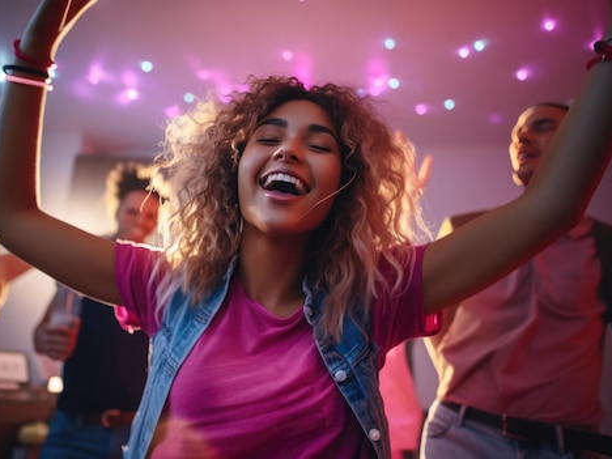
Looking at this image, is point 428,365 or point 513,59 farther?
point 428,365

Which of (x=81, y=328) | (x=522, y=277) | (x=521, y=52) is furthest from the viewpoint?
(x=521, y=52)

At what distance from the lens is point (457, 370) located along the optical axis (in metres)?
1.57

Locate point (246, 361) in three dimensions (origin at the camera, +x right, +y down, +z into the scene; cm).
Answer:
(-9, 20, 78)

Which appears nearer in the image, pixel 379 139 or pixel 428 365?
pixel 379 139

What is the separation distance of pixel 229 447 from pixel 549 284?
122cm

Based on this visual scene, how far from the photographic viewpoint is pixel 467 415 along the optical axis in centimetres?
149

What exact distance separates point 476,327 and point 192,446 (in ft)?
3.57

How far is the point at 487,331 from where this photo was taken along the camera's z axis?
159 cm

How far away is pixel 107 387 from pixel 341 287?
1.25 m

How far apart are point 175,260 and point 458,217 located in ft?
3.76

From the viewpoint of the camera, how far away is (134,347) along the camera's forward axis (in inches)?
73.4

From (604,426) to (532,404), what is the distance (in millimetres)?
2315

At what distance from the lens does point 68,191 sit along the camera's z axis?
13.2 ft

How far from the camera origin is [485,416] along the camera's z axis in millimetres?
1460

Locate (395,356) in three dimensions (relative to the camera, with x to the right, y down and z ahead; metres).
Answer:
(0.35, 0.50, 2.10)

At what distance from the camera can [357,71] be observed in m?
3.05

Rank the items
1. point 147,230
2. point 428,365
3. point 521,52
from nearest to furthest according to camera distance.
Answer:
point 147,230
point 521,52
point 428,365

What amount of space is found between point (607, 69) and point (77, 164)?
4002 millimetres

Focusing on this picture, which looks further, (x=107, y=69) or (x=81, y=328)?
(x=107, y=69)

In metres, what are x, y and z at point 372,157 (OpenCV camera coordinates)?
(0.12, -0.14, 1.01)

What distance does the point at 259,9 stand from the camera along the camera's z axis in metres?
2.50

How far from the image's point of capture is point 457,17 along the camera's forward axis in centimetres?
249
